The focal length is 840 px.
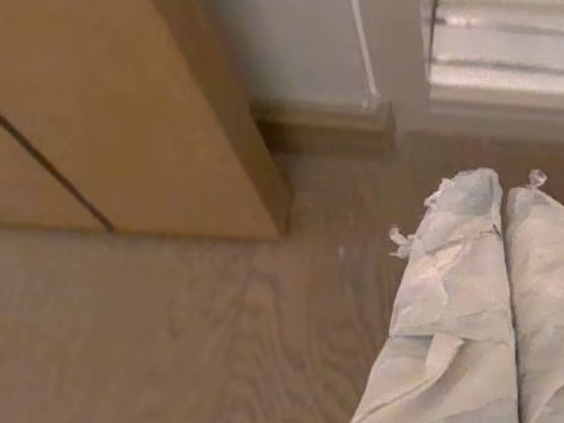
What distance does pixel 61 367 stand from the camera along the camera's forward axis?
2.476 feet

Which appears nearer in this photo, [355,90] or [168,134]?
[168,134]

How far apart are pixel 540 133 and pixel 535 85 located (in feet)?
0.188

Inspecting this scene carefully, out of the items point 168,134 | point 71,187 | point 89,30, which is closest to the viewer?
point 89,30

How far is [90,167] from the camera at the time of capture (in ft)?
2.144

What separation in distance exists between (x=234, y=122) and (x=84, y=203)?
7.92 inches

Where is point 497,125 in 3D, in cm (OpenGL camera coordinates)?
(19.7, 7.9, -74.6)

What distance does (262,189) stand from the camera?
669 millimetres

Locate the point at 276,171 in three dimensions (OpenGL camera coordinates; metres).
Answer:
(-0.001, 0.033, -0.711)

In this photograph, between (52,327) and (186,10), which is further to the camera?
(52,327)

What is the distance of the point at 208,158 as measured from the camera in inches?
23.97

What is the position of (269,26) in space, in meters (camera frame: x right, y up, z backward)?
(-0.007, 0.139, -0.646)

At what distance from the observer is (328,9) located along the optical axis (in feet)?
2.031

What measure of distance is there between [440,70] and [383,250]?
6.52 inches

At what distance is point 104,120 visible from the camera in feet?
1.897

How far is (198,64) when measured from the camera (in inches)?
20.34

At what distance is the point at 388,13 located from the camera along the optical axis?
2.052ft

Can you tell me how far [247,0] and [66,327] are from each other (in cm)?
33.6

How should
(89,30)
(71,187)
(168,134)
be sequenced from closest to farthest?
(89,30) < (168,134) < (71,187)

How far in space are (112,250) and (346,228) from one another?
0.213 m

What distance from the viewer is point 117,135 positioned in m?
0.596

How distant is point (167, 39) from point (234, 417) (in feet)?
1.146
